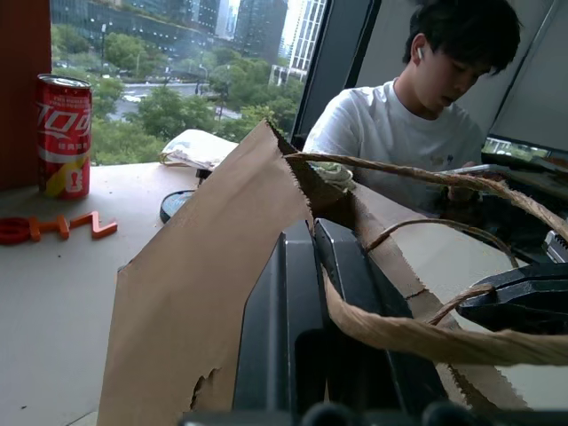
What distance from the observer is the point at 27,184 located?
44.7 centimetres

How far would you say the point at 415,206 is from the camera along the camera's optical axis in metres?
0.945

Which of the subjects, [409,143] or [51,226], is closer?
[51,226]

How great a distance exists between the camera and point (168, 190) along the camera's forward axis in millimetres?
528

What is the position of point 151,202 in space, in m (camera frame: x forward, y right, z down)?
(0.483, -0.182, -0.020)

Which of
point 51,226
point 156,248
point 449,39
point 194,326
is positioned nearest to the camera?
point 194,326

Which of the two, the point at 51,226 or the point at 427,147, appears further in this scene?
the point at 427,147

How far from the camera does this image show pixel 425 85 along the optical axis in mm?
814

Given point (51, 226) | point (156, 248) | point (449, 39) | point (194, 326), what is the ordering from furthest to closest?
point (449, 39) → point (51, 226) → point (156, 248) → point (194, 326)

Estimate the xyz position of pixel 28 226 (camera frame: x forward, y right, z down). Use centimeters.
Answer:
(36.9, -27.2, 1.0)

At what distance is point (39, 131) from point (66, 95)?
0.059 meters

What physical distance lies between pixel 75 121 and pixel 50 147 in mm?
45

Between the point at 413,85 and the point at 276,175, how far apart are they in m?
0.840

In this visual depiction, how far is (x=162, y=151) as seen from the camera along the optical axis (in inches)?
24.92

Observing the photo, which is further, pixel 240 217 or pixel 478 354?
pixel 240 217

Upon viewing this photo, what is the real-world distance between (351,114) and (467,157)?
329mm

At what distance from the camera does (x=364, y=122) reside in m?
0.916

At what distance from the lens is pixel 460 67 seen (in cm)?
76.2

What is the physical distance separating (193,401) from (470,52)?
86.1 cm

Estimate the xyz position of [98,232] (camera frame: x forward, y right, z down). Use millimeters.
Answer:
(384, -205, 17)

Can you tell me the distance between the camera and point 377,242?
15.1 cm

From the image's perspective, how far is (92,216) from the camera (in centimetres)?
40.9

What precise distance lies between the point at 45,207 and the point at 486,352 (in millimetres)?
477
